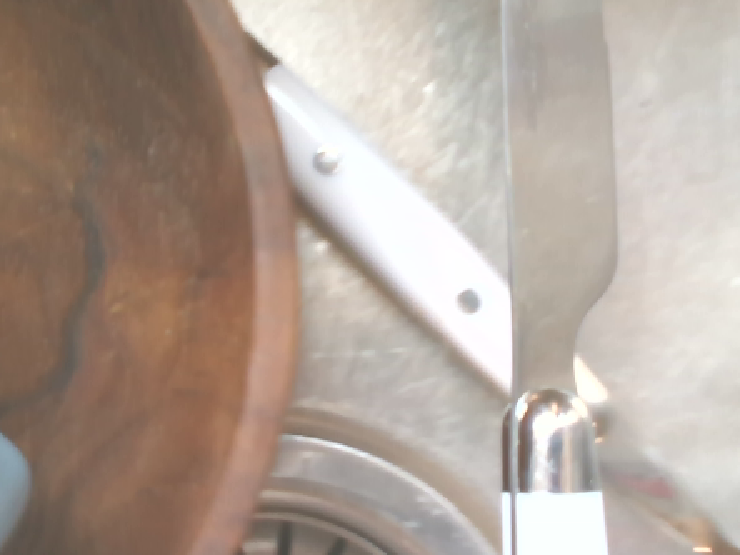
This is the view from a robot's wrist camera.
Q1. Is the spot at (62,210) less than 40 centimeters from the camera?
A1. yes

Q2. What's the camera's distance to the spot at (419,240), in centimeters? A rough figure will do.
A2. about 20 centimeters

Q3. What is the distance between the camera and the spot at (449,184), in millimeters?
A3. about 207 millimeters

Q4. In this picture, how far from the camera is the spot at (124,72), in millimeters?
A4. about 181 millimeters

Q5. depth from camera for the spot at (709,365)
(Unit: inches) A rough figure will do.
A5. about 8 inches

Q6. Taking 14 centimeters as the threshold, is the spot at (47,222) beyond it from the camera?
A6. yes

